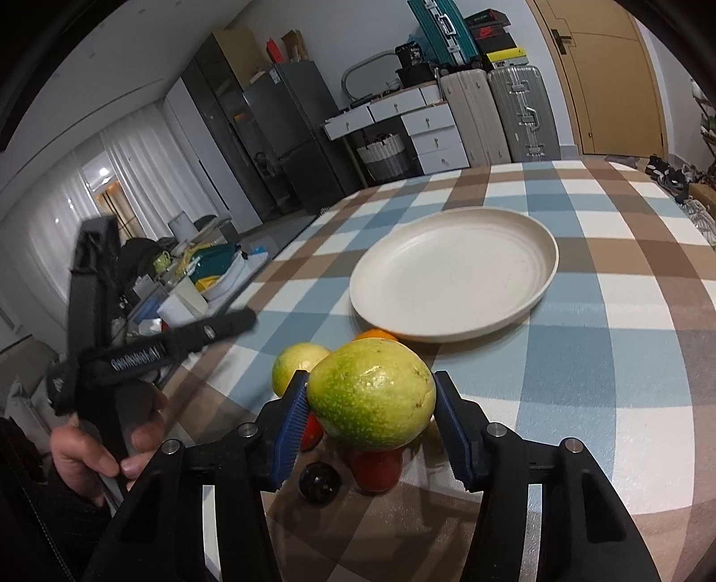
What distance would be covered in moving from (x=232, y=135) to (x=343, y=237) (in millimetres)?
2861

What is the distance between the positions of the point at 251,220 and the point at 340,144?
1.65 meters

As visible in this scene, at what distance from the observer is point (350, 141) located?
1974 mm

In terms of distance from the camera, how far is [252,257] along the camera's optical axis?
931mm

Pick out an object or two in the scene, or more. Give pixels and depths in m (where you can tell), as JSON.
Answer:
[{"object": "large green-yellow fruit", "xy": [372, 394], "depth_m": 0.092}, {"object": "cream plate", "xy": [452, 273], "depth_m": 0.254}, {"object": "dark round fruit", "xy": [319, 482], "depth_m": 0.133}, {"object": "smaller green-yellow fruit", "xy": [298, 365]}]

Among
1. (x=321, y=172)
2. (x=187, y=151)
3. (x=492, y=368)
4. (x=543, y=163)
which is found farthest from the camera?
(x=187, y=151)

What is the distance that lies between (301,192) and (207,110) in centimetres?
162.7

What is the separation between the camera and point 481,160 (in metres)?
1.53

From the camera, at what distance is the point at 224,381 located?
0.28 meters

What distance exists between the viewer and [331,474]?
0.14 m

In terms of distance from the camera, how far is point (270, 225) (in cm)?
294.7

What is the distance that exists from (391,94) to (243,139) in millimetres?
1708

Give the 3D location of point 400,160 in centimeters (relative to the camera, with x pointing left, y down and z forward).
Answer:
(-21.5, -111.9, 183.1)

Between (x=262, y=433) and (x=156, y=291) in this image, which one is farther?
(x=156, y=291)

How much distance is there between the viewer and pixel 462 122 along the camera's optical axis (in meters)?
1.39

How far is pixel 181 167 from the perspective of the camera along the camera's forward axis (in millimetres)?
2596

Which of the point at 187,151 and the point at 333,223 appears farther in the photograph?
the point at 187,151

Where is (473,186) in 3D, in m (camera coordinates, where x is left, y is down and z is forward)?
(-0.175, -0.214, 0.417)
